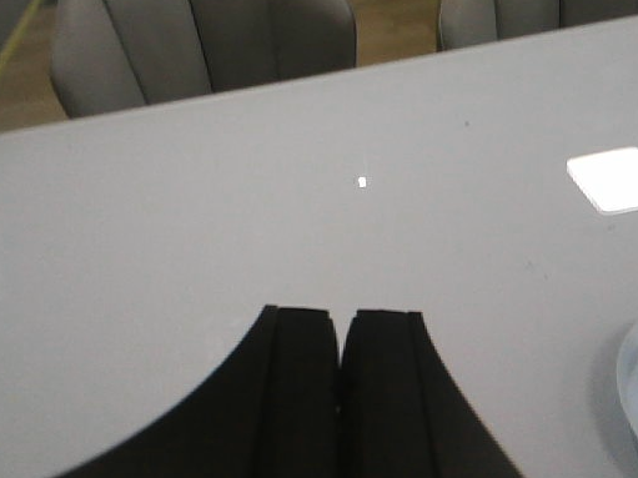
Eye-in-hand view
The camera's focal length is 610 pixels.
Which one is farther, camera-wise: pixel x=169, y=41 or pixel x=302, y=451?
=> Pixel x=169, y=41.
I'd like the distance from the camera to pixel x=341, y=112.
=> 75.2 cm.
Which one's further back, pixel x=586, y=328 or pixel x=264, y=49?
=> Pixel x=264, y=49.
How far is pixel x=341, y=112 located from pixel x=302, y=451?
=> 69.9 cm.
